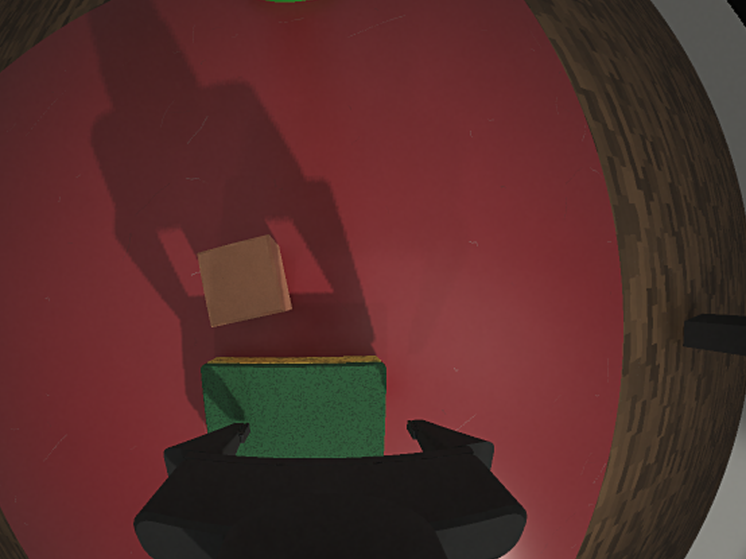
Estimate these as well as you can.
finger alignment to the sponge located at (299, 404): 15 mm to the left, 12 mm up
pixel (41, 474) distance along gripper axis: 24 mm
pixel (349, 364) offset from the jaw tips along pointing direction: 5 mm
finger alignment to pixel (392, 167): 40 mm to the right, 148 mm up
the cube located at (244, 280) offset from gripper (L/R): 39 mm to the left
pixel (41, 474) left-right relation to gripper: Left
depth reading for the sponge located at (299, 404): 157 mm
